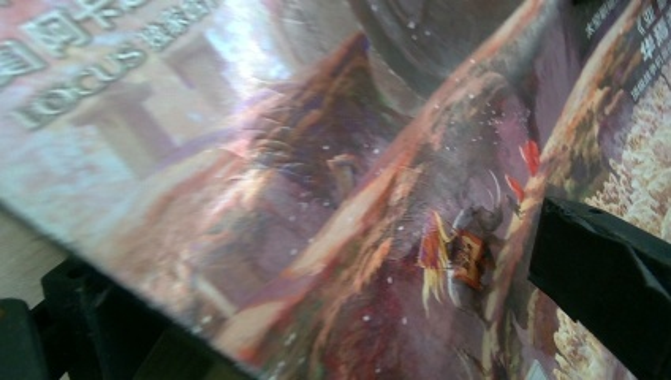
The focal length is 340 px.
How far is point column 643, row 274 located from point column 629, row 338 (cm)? 1.3 cm
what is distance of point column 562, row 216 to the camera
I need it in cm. 7.8 cm
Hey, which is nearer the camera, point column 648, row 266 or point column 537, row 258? point column 648, row 266
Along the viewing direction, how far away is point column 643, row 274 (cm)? 6.2 cm
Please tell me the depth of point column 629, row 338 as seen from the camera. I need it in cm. 6.4 cm
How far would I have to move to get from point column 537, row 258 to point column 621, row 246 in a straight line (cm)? 2.1 cm
